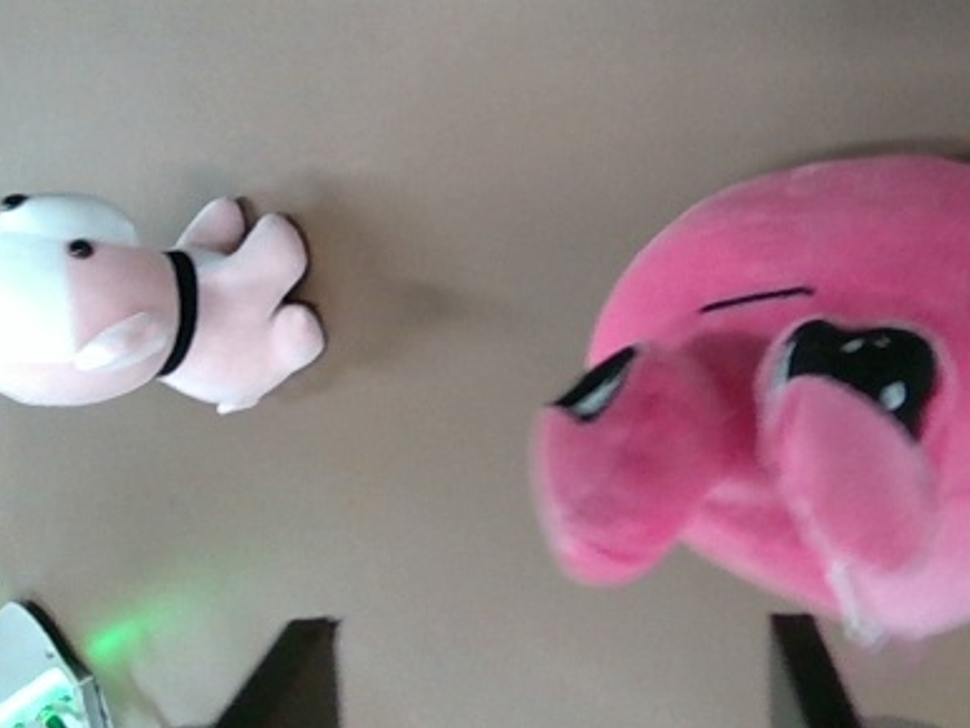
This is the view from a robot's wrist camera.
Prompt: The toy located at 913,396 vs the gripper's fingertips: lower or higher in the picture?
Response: Higher.

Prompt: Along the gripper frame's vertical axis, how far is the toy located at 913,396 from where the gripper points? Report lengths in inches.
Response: Up by 1.2 in.

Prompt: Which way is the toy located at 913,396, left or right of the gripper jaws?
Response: Right.

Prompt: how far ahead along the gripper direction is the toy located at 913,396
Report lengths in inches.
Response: 2.3 in.

